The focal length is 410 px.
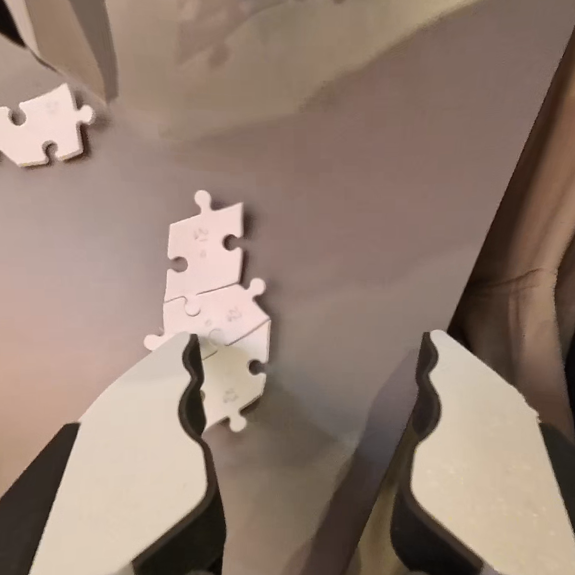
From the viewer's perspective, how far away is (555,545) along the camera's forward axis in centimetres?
5.5

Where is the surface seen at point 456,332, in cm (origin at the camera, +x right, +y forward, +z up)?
(9.0, 20.8, -2.4)

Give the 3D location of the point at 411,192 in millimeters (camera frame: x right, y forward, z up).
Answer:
(45, 153, 33)

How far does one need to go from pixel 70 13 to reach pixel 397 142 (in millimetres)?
101

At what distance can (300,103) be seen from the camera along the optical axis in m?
0.160

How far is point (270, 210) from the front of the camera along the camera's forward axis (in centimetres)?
15.4

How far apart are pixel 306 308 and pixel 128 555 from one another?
0.331 feet

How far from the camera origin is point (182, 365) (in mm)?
106

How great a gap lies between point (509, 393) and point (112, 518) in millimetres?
88

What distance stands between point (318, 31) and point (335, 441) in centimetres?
14.7

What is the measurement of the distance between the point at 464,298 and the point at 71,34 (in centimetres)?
18.1

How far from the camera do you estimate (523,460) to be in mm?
71

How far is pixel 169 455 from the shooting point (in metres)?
0.077

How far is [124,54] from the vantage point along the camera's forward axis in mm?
166

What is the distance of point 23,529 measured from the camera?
6.3 cm

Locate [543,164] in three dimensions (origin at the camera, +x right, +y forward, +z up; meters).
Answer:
(0.105, 0.172, 0.048)

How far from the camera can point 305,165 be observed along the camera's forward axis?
156mm
